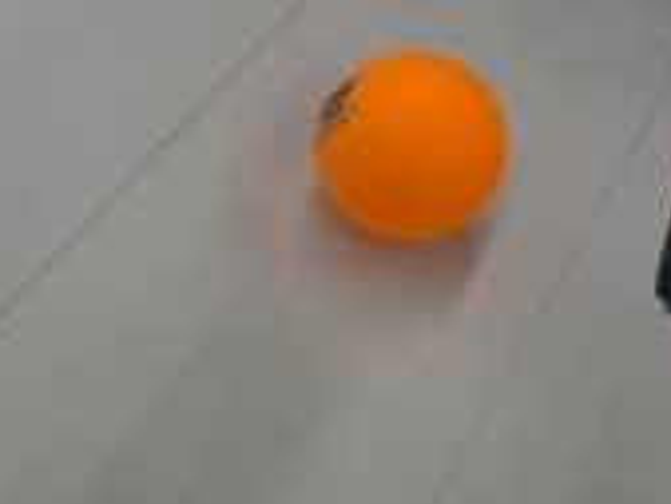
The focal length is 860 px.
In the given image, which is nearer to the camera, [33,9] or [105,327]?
[105,327]

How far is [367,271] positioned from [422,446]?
0.040 metres

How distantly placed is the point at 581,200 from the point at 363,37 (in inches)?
2.73

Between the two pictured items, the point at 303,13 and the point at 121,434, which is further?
the point at 303,13

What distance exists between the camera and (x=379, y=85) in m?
0.174

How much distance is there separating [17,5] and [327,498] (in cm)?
14.3

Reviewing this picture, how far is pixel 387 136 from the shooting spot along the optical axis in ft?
0.561

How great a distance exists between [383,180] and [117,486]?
0.257ft

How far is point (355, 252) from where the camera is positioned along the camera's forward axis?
19.7 centimetres

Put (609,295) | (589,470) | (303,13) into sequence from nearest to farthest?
(589,470) → (609,295) → (303,13)

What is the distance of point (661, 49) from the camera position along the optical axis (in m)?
0.249

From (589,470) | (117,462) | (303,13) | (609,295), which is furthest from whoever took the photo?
(303,13)

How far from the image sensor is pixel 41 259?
0.587ft

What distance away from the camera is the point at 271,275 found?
18.9 cm

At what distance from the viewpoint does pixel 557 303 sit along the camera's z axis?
7.91 inches

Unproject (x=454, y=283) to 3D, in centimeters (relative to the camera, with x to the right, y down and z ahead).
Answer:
(2.6, 0.7, 19.8)

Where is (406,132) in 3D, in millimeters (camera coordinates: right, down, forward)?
(13, -23, 171)

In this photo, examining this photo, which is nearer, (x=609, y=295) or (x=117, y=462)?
(x=117, y=462)

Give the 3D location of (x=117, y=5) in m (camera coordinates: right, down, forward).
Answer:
(-0.057, -0.064, 0.218)

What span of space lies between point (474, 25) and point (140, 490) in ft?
0.499

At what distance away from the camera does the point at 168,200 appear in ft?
0.633

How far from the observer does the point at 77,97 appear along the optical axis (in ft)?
0.660

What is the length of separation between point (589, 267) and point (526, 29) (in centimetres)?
7.4
